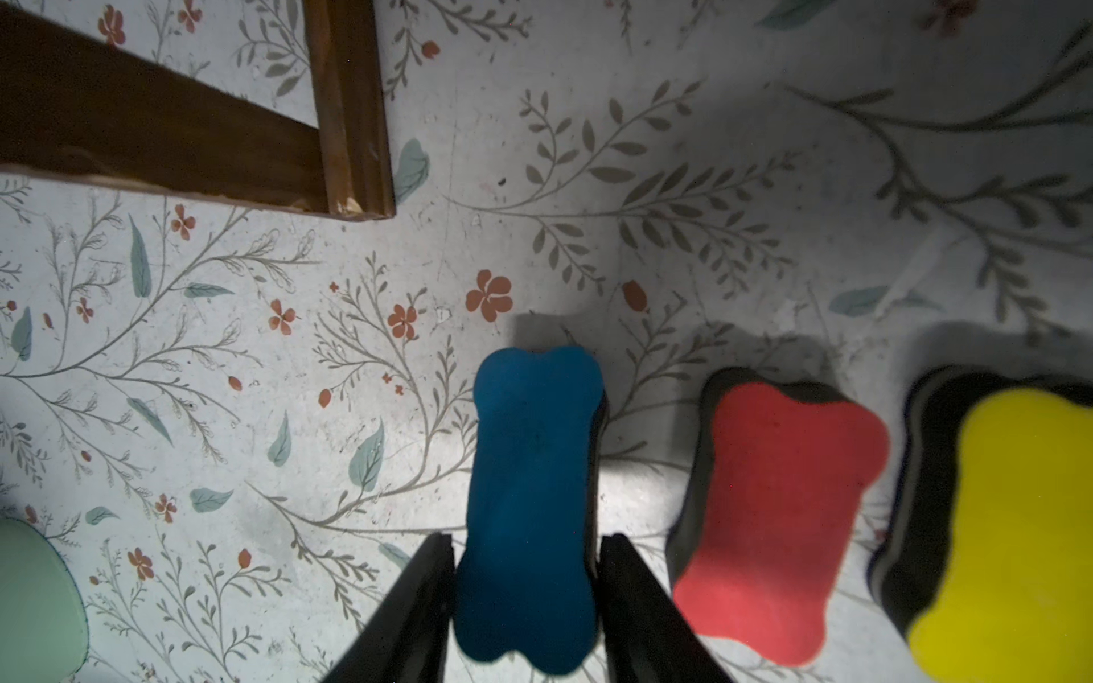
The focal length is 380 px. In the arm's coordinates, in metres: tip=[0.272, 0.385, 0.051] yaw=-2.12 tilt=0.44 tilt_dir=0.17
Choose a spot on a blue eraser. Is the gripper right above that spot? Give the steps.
Blue eraser: at (525, 603)
Going straight down, the gripper lands at: (531, 554)
Gap right in the picture ≈ 0.002 m
Gap up in the picture ≈ -0.003 m
Picture right, in the arm's axes = (cos(yaw), sin(yaw)) = (cos(-2.12), sin(-2.12)) = (-0.522, -0.853)
Picture up, in the arm's axes = (-sin(yaw), cos(yaw)) = (0.853, -0.522)
Move = gap right × picture right + gap up × picture up = 0.002 × (-0.522, -0.853) + (-0.003) × (0.853, -0.522) = (-0.004, 0.000) m
Goal = tip + move = (0.272, 0.385) + (-0.004, 0.000) = (0.268, 0.385) m
Distance to move = √((-0.004)² + 0.000²) = 0.004 m
Lined up (within 0.02 m)? 0.004 < 0.02, so yes
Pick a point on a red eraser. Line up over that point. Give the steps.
Red eraser: at (794, 447)
Going straight down, the gripper lands at: (531, 554)
Gap right in the picture ≈ 0.061 m
Gap up in the picture ≈ 0.025 m
Picture right, in the arm's axes = (cos(yaw), sin(yaw)) = (cos(-2.12), sin(-2.12)) = (-0.522, -0.853)
Picture up, in the arm's axes = (-sin(yaw), cos(yaw)) = (0.853, -0.522)
Move = gap right × picture right + gap up × picture up = 0.061 × (-0.522, -0.853) + 0.025 × (0.853, -0.522) = (-0.011, -0.065) m
Goal = tip + move = (0.272, 0.385) + (-0.011, -0.065) = (0.261, 0.320) m
Distance to move = √((-0.011)² + (-0.065)²) = 0.066 m
Lined up to begin with (within 0.02 m)? 0.066 ≥ 0.02, so no
